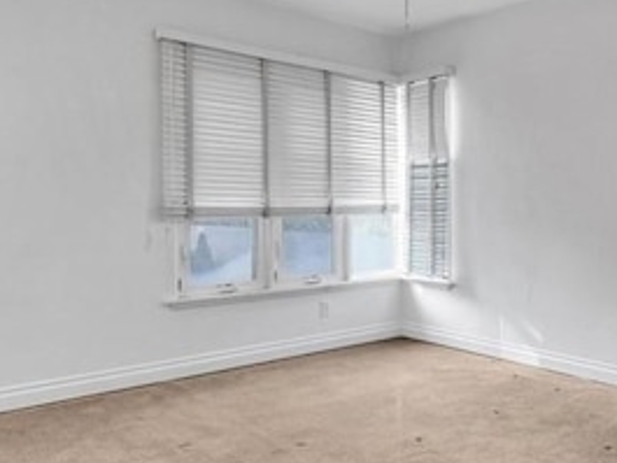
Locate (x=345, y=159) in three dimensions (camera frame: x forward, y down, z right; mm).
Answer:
(5285, -574, 324)

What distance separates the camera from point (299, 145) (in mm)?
5052

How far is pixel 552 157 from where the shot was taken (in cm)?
426

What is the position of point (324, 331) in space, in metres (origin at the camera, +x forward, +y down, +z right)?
(5.21, 0.76, 0.16)

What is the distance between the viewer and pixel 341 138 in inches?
207

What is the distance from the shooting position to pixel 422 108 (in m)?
5.32

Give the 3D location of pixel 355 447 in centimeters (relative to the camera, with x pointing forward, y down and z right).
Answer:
(316, 100, 24)

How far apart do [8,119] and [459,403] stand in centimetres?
293

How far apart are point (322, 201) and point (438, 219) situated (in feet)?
3.06

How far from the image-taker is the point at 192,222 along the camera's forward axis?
182 inches

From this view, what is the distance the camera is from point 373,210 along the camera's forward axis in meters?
5.44

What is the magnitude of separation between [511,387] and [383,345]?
4.83 feet

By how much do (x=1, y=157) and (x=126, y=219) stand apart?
29.3 inches

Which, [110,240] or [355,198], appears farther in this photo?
[355,198]

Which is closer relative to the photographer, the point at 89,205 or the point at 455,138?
the point at 89,205

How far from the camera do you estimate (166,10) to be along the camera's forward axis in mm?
4458

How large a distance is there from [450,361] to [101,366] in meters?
2.22

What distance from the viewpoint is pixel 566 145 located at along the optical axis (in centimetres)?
417

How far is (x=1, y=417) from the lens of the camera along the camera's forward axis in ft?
12.9

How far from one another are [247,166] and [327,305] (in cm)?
124

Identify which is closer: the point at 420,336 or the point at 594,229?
the point at 594,229
